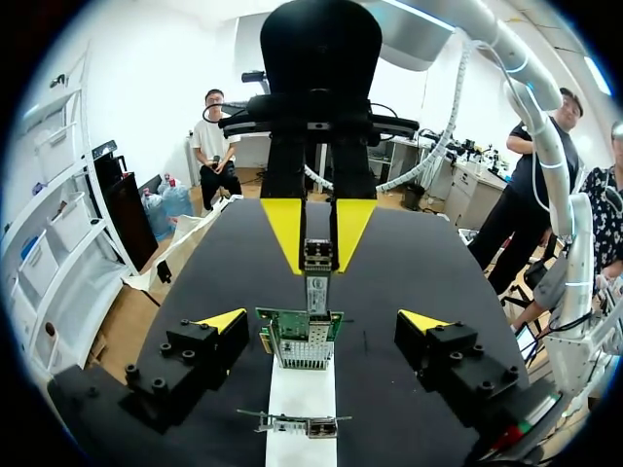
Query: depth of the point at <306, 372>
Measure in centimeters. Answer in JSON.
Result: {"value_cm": 22.2}
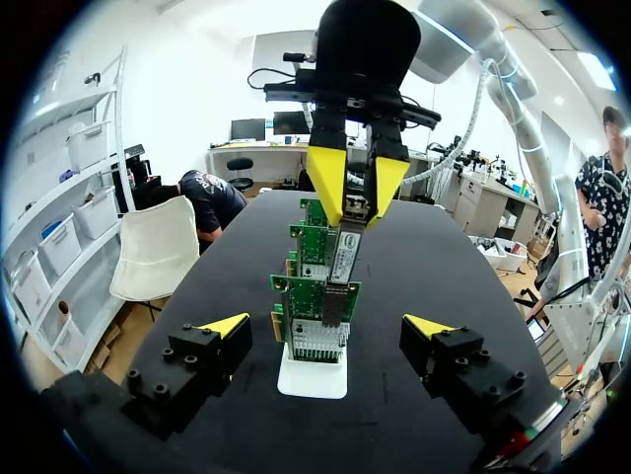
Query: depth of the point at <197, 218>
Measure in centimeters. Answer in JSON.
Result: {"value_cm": 95.8}
